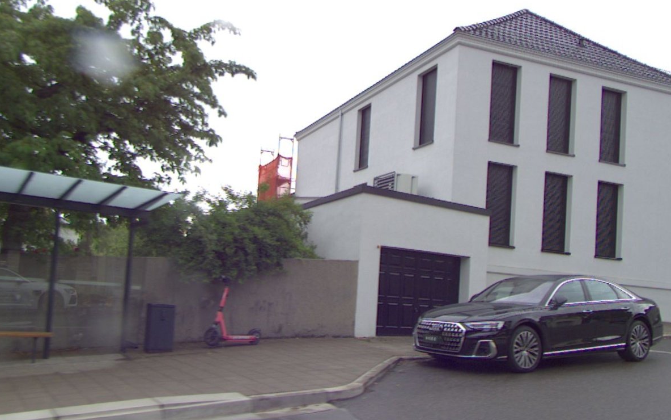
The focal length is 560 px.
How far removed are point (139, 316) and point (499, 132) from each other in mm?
11875

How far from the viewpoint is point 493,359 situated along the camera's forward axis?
9.57 meters

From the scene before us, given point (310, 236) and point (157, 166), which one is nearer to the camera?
point (157, 166)

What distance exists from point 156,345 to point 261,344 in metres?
1.86

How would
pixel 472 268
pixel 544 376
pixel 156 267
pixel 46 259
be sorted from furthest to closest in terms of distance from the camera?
pixel 472 268 > pixel 156 267 > pixel 46 259 > pixel 544 376

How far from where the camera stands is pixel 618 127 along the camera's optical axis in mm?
19421

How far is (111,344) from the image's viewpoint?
29.8 feet

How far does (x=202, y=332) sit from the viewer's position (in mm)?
9695

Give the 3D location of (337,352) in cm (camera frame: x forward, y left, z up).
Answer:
(912, -2, -225)

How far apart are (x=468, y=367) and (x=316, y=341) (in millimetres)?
2921

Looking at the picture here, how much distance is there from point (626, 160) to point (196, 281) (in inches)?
598

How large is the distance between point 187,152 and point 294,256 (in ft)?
10.7

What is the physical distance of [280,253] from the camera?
37.4 feet

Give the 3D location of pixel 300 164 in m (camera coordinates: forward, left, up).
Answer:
(26.86, 1.71, 2.04)

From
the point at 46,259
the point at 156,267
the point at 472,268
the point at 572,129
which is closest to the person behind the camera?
the point at 46,259

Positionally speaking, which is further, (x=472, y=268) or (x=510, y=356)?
(x=472, y=268)

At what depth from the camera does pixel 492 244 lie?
16698mm

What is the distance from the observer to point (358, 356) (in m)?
8.84

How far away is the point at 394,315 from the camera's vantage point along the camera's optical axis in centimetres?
1364

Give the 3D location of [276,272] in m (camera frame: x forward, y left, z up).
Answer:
(11.39, 1.24, -1.23)

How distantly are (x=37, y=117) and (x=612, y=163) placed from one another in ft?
55.2

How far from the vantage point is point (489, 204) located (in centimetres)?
1708
